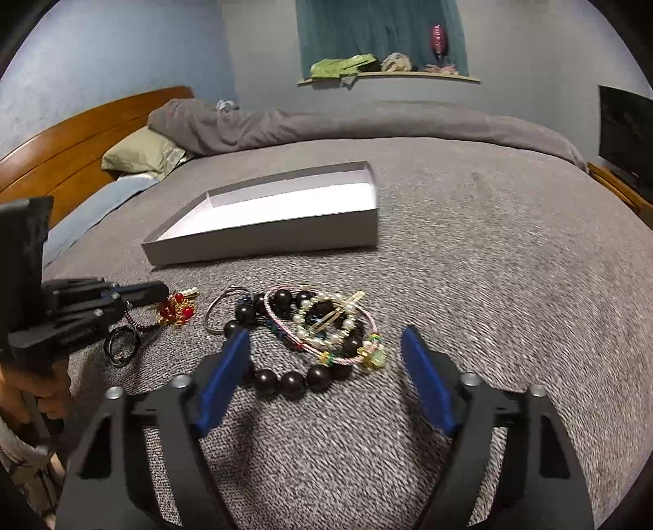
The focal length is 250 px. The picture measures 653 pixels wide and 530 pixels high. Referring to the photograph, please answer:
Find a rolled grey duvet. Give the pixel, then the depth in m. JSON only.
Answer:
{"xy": [367, 122], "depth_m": 0.706}

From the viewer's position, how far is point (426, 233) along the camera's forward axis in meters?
0.242

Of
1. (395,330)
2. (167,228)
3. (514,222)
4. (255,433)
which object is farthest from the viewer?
(167,228)

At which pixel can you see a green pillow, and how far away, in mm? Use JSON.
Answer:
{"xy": [143, 157], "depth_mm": 865}

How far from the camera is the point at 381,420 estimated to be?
0.110 m

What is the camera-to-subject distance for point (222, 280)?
0.224 meters

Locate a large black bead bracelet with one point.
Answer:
(292, 381)

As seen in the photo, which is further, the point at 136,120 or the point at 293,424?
the point at 136,120

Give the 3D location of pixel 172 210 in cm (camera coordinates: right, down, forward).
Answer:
(-33.6, -12.5, 47.8)

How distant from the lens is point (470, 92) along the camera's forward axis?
1.475 metres

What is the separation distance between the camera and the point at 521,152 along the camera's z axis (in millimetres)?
498

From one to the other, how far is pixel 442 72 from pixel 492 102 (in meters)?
0.521

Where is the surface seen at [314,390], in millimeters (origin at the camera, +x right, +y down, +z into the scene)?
(-5, 69, 128)

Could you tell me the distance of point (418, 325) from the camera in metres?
0.151

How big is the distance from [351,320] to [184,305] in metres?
0.149

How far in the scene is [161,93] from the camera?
1.121 metres

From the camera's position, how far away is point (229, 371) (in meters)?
0.086

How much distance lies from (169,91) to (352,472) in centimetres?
203.3

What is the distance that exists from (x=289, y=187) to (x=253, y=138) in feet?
2.124

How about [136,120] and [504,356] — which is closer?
[504,356]
